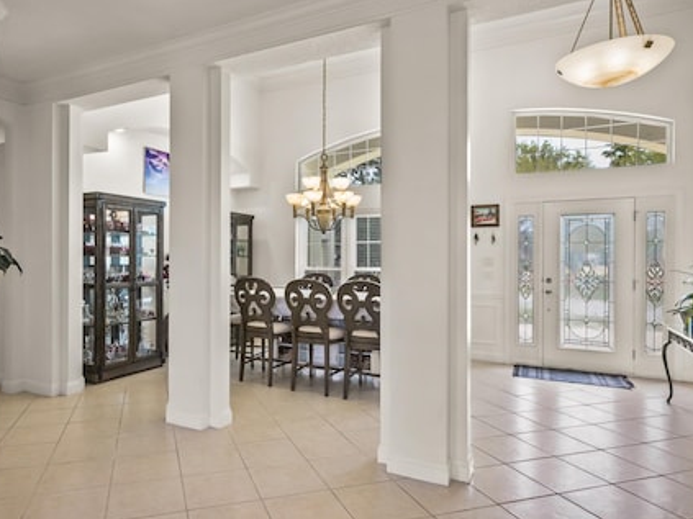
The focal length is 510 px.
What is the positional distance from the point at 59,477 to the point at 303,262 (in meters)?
4.80

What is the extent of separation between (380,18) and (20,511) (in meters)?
3.24

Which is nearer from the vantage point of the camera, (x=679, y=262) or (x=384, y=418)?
(x=384, y=418)

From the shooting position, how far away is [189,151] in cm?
352

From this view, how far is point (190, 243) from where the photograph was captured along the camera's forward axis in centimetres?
352

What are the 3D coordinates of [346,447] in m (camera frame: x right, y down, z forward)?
(-0.01, 1.22, 3.31)

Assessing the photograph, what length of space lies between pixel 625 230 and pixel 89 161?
581 cm

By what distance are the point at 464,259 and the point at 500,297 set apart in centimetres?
349

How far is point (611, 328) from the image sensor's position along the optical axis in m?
5.72

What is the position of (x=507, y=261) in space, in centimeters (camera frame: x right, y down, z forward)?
(183, 2, 609)

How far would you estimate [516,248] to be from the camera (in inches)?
238

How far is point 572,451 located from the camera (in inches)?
136

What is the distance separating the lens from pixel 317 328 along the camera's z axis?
15.4ft

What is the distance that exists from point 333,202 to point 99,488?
367 centimetres

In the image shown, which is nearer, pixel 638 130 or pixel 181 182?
pixel 181 182

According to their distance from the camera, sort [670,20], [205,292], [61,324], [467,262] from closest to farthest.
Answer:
[467,262]
[205,292]
[61,324]
[670,20]

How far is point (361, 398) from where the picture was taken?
4.46 meters

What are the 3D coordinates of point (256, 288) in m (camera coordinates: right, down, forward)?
(-0.88, 0.28, 4.81)

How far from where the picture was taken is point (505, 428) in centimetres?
385

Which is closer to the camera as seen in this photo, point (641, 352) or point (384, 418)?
point (384, 418)

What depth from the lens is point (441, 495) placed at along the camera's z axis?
2.72m

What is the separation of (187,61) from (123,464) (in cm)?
273

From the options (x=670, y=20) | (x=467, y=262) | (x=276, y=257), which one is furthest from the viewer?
(x=276, y=257)
